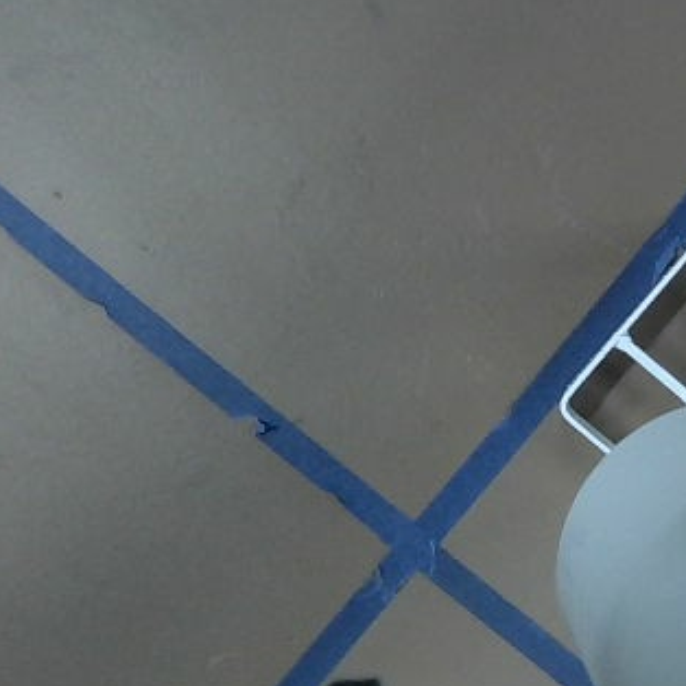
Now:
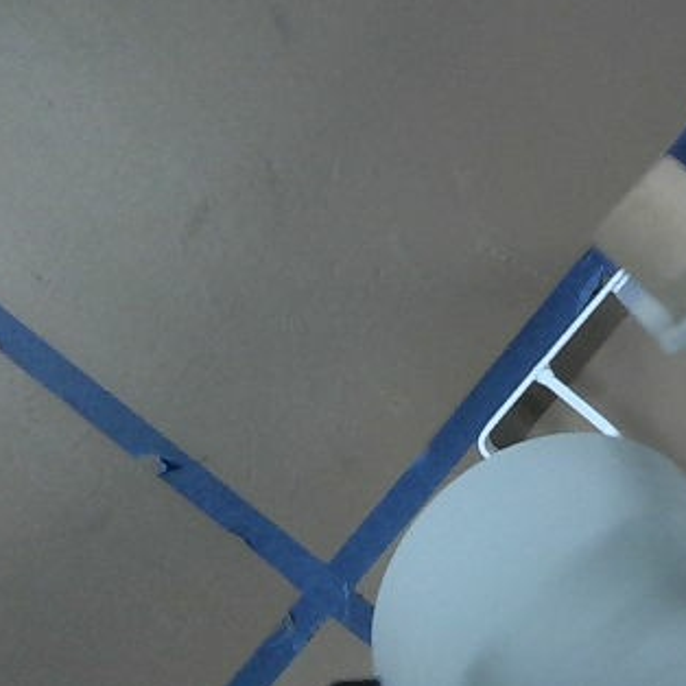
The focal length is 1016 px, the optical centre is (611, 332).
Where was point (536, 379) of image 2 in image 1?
[615, 345]
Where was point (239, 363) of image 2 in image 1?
[332, 330]
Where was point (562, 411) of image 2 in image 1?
[639, 376]
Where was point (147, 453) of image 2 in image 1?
[246, 415]
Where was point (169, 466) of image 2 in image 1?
[267, 427]
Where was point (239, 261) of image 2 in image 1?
[332, 232]
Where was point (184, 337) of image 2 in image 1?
[281, 305]
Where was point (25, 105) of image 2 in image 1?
[132, 85]
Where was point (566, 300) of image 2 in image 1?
[643, 271]
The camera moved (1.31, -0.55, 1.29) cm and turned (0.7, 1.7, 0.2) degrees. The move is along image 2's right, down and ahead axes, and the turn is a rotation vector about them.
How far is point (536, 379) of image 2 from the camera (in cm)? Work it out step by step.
Match in image 1: (615, 345)
Lens distortion: small
Without the rotation = (615, 345) rotated by (-0.7, -1.7, -0.2) degrees = (585, 357)
Disparity in x = 585 − 536 = 49 px
Pixels from centre = 585 − 611 = -26 px
Depth = (focal length × move right − pixels from centre × move ahead) / disparity = (1016 × 1.31 − (-26) × 1.29) / 49 = (1330.96 − (-33.54)) / 49 = 1364.5 / 49 = 27.8 cm
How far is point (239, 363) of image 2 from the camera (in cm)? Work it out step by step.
Match in image 1: (332, 330)
Lens distortion: small
Without the rotation = (332, 330) rotated by (-0.7, -1.7, -0.2) degrees = (299, 343)
Disparity in x = 299 − 239 = 60 px
Pixels from centre = 299 − 611 = -312 px
Depth = (focal length × move right − pixels from centre × move ahead) / disparity = (1016 × 1.31 − (-312) × 1.29) / 60 = (1330.96 − (-402.48)) / 60 = 1733.44 / 60 = 28.9 cm
